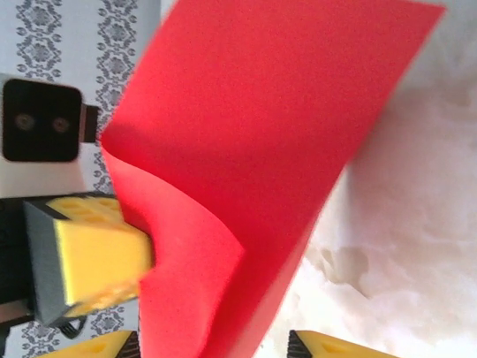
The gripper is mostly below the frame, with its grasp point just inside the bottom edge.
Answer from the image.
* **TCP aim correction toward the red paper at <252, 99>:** 14 mm to the right, 55 mm up
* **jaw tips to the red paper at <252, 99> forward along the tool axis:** 65 mm
